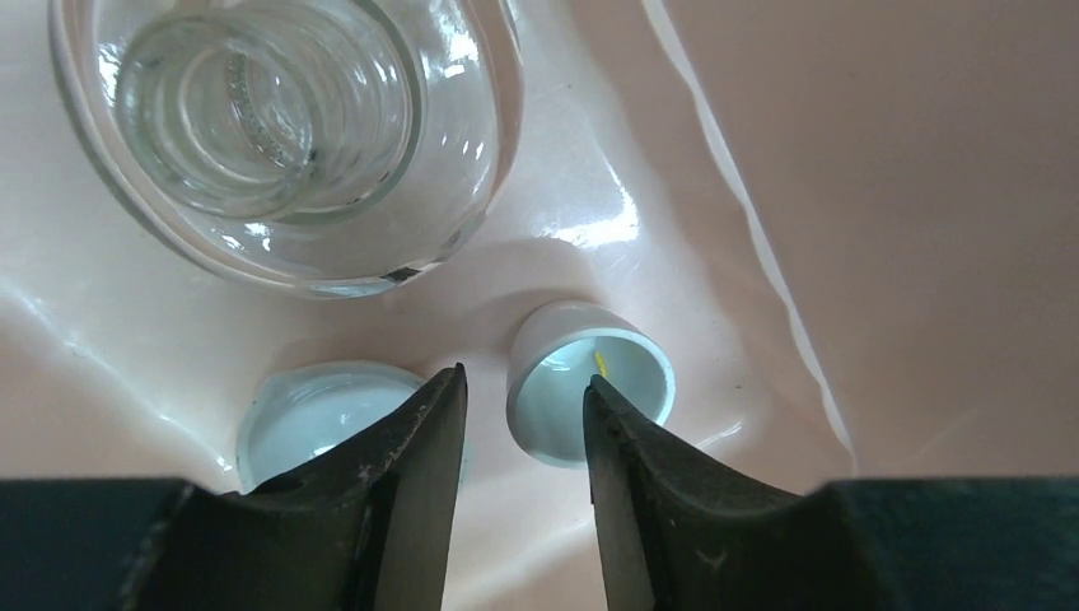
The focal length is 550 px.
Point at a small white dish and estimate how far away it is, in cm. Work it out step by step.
Location: (574, 343)
Endpoints: (506, 416), (650, 340)
Size in the image = √((650 − 506)² + (416 − 340)²) = 163 px
Actual size ≈ 4.3 cm
Depth = focal length × actual size / size in the image = 550 × 4.3 / 163 = 14.5 cm
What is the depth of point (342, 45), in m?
0.10
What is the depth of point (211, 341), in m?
0.15
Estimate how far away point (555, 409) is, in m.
0.16
